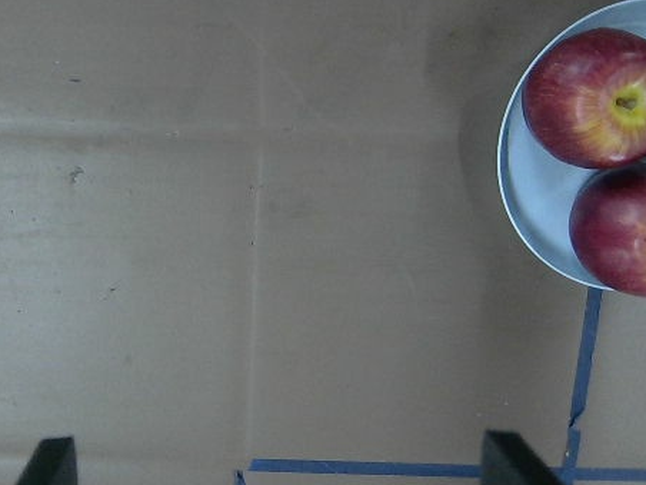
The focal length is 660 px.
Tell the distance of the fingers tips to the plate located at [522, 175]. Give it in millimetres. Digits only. 330
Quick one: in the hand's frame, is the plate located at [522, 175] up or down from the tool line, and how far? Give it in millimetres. up 54
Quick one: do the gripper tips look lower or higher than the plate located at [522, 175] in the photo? lower
